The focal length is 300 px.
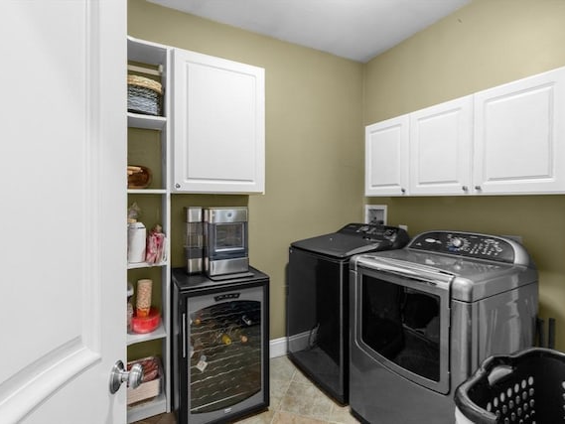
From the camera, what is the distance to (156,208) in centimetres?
218

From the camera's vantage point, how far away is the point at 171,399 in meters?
1.96

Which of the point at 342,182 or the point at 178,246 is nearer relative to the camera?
the point at 178,246

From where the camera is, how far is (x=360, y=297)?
6.09 feet

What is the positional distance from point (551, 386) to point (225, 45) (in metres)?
2.83

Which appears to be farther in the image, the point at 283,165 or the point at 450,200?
the point at 283,165

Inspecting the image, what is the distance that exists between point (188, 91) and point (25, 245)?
165 centimetres

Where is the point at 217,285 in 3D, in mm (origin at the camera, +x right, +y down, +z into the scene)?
(-385, 439, 1824)

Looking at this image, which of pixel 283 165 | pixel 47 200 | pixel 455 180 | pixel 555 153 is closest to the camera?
pixel 47 200

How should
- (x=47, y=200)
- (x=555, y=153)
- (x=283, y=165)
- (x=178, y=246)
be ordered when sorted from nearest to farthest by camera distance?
(x=47, y=200)
(x=555, y=153)
(x=178, y=246)
(x=283, y=165)

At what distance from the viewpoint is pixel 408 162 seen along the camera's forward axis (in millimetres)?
2180

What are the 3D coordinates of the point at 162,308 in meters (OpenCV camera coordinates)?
(-0.81, 0.65, 2.07)

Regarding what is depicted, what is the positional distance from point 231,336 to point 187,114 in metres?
1.42

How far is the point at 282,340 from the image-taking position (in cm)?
268

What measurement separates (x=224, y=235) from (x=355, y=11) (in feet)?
6.23

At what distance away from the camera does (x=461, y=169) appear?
6.01 ft

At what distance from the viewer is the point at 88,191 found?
2.06 feet

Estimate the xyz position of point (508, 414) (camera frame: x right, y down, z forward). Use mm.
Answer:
(844, 755, 1115)

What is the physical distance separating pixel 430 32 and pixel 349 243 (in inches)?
71.7

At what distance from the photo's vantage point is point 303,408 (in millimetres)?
1987

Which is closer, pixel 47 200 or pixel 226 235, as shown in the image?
pixel 47 200

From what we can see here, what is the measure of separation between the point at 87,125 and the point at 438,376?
5.48ft

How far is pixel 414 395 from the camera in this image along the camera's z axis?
4.95 feet
